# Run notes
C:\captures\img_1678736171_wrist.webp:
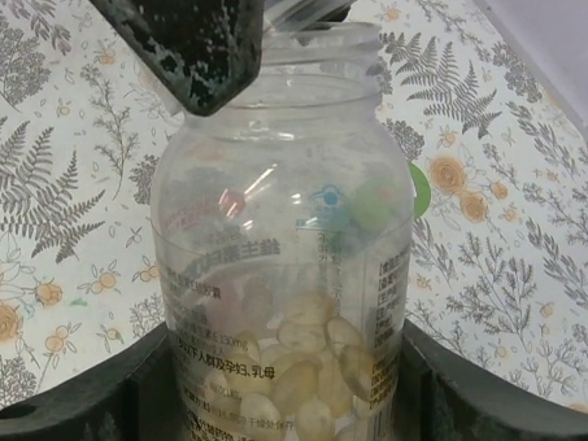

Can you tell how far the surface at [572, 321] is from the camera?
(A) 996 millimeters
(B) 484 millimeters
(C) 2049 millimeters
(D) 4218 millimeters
B
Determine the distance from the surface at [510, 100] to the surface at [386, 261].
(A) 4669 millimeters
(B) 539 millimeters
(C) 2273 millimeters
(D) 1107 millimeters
B
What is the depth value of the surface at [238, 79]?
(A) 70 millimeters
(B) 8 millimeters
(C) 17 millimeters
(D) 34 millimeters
A
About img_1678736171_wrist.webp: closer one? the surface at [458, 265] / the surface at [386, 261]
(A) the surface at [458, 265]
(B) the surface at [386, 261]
B
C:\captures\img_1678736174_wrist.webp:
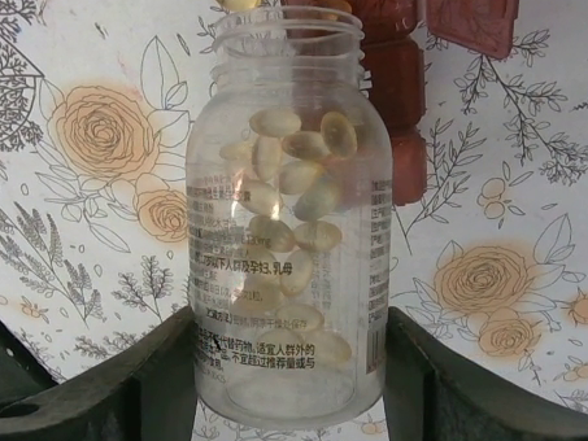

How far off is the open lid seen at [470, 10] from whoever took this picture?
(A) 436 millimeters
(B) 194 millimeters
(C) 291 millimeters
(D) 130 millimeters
D
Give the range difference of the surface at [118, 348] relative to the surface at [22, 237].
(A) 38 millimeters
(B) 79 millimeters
A
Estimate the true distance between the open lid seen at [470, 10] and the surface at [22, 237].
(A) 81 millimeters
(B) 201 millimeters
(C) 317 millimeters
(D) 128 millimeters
B
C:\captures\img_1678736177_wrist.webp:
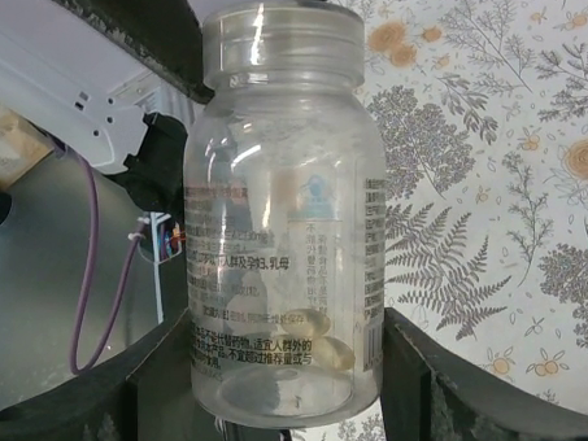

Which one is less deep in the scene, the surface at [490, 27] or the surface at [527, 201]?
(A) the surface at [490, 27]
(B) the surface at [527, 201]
B
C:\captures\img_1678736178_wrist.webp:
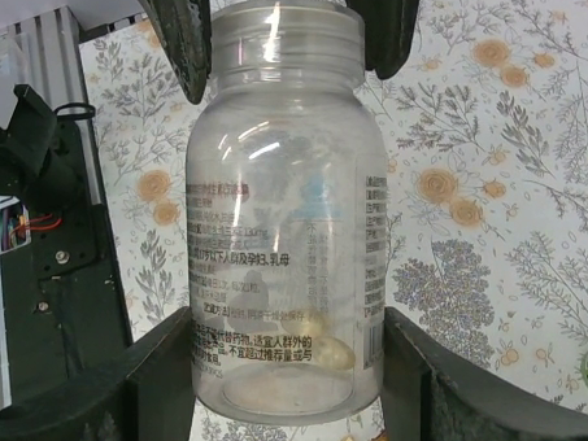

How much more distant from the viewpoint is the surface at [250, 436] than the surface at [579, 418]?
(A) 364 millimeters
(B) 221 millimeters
A
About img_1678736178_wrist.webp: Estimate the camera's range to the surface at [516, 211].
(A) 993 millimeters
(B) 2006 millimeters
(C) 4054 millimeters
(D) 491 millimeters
D
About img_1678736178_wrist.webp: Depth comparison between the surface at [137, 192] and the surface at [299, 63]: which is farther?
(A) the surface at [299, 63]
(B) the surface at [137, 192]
B
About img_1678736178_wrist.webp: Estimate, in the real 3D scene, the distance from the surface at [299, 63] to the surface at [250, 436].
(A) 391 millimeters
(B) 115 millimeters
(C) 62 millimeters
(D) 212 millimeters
A
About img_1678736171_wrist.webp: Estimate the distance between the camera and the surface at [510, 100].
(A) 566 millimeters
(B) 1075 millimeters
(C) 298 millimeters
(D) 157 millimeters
A
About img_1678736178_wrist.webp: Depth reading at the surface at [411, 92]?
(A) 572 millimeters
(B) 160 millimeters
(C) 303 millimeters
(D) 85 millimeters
A
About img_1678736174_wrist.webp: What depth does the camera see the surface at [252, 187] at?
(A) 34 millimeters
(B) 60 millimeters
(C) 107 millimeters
C
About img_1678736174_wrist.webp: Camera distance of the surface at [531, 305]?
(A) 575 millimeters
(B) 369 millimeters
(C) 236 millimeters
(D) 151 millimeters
C
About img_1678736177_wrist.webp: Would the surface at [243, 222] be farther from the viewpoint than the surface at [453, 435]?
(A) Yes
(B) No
A
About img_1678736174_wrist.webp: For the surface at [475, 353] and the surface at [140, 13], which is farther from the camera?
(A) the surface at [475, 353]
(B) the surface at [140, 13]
A
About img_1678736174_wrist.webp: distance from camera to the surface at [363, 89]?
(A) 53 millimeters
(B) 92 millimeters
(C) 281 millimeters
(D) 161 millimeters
D
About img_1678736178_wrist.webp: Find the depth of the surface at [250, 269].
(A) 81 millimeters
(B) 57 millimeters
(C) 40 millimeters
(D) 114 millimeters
D
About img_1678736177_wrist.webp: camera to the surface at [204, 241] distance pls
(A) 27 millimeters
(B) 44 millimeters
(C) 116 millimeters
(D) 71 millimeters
C
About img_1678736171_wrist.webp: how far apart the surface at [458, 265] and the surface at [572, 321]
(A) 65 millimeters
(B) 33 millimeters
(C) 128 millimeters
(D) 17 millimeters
C
